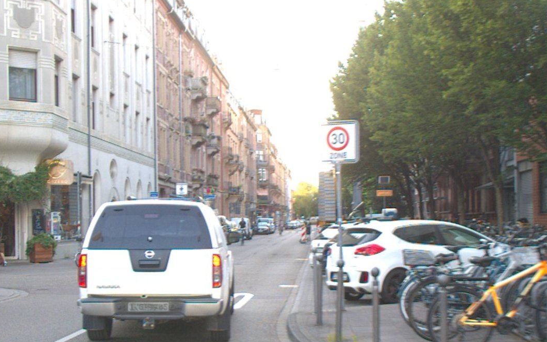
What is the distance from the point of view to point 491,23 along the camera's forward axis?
2126 centimetres

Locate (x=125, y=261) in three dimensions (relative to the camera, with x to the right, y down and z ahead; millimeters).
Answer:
(-1711, 996, 9591)

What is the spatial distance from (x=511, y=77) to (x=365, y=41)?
22029 millimetres

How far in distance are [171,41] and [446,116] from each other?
2918cm

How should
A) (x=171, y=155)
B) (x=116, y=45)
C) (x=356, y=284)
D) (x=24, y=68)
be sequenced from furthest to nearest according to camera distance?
(x=171, y=155) > (x=116, y=45) > (x=24, y=68) > (x=356, y=284)

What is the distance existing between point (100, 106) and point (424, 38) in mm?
20221

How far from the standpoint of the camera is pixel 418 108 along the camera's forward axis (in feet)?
96.8

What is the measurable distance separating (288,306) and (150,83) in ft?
125

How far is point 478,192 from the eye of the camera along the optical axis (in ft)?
172

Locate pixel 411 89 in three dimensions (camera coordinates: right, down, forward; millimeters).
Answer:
(4874, -2749, 30247)

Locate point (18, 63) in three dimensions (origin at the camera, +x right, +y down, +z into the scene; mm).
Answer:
(-8989, -3623, 29321)

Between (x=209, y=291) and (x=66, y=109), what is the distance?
23.4 m

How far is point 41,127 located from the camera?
29.5 metres

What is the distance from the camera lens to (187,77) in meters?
64.8

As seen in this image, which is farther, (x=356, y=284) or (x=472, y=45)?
(x=472, y=45)

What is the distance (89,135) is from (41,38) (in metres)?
8.08

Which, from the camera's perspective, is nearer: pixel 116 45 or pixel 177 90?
pixel 116 45

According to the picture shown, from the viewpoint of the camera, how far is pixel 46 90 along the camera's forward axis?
29.7 meters

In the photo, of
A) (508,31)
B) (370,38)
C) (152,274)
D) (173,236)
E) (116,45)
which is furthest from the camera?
(370,38)

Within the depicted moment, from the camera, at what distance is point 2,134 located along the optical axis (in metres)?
28.5

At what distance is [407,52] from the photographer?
3022cm

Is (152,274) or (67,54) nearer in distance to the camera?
(152,274)

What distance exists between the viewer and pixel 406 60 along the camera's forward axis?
30.1m
